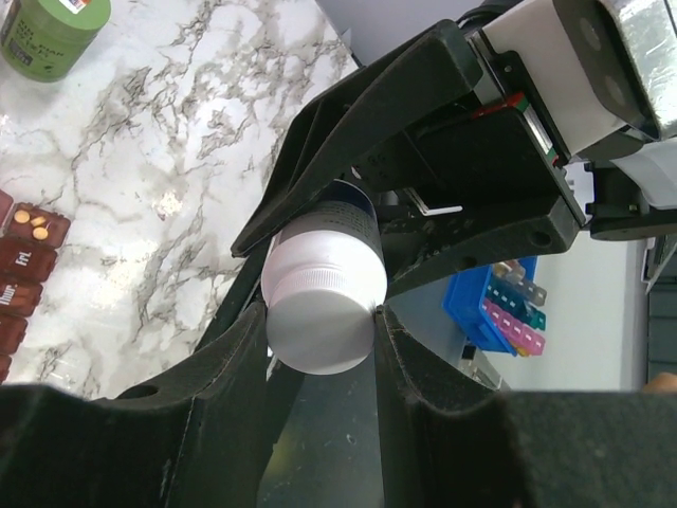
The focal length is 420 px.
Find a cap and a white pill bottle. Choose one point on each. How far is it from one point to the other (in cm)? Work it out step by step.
Cap: at (321, 320), depth ≈ 13.8 cm
White pill bottle: at (323, 279), depth ≈ 13.6 cm
Offset in the image plane ≈ 1.3 cm
Depth offset = 13.8 - 13.6 = 0.2 cm
Distance = √(offset in the image plane² + depth offset²) = √(1.3² + 0.2²) = 1.3 cm
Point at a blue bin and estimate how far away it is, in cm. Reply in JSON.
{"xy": [467, 290], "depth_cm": 79.7}
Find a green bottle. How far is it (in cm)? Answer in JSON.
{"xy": [46, 34], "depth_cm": 28.8}
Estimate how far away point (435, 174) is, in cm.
18.7
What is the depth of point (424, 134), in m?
0.174
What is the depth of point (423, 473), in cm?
5.9
